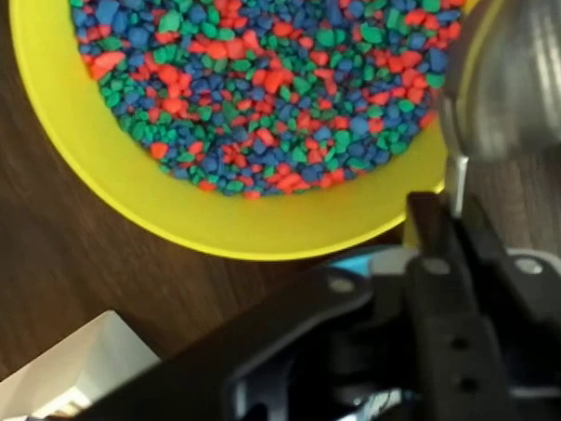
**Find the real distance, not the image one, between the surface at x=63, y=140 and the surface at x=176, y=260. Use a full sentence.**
Measured in 3D, the distance from the surface at x=63, y=140 to the surface at x=176, y=260 is 10.9 cm.

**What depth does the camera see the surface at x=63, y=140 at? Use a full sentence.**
The surface at x=63, y=140 lies at roughly 25.3 cm from the camera.

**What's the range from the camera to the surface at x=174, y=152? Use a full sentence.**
From where the picture was taken, the surface at x=174, y=152 is about 27.8 cm away.

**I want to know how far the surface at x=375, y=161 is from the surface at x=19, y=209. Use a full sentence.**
The actual distance between the surface at x=375, y=161 and the surface at x=19, y=209 is close to 17.6 cm.

